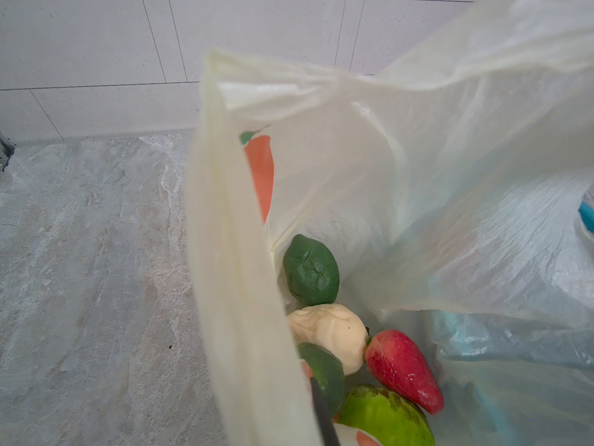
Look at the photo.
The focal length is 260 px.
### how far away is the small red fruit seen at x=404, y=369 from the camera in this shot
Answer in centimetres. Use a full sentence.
From the lens, the small red fruit seen at x=404, y=369 is about 17 centimetres away.

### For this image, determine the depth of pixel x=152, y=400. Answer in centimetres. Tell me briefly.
Measured from the camera, pixel x=152, y=400 is 24 centimetres away.

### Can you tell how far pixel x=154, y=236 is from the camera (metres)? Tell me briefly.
Pixel x=154, y=236 has a depth from the camera of 0.35 metres.

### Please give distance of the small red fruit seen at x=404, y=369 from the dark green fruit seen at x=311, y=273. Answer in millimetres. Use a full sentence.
Taking depth into account, the small red fruit seen at x=404, y=369 and the dark green fruit seen at x=311, y=273 are 102 millimetres apart.

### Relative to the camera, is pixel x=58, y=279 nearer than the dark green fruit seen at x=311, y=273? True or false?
false

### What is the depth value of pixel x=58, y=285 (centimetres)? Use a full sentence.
Relative to the camera, pixel x=58, y=285 sits at a depth of 30 centimetres.

